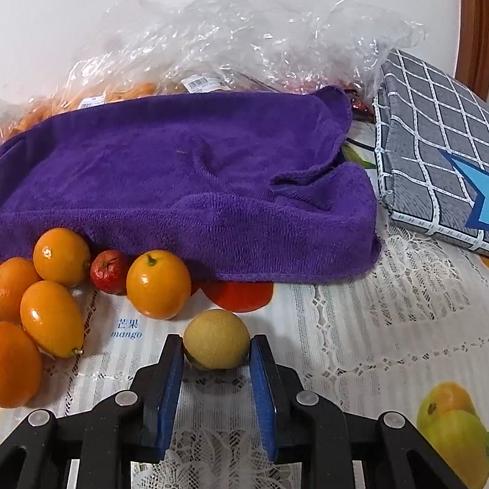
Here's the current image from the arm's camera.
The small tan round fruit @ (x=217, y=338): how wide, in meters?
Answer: 0.027 meters
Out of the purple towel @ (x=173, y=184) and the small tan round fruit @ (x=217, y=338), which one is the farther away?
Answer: The purple towel
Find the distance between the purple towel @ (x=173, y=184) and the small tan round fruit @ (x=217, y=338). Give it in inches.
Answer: 5.4 inches
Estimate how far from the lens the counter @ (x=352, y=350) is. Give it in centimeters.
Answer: 12.2 centimeters
